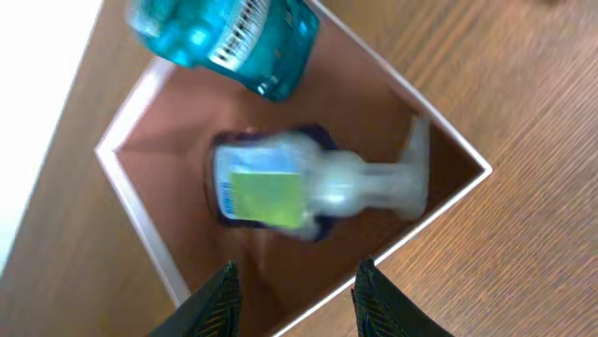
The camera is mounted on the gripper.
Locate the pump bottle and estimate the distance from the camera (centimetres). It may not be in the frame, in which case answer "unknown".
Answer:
x=279, y=187, 20cm
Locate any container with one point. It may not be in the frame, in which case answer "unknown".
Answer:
x=153, y=164
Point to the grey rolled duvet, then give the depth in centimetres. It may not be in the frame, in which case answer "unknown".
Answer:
unknown
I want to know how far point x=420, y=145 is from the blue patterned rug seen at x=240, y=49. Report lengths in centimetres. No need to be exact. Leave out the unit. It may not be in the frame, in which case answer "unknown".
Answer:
unknown
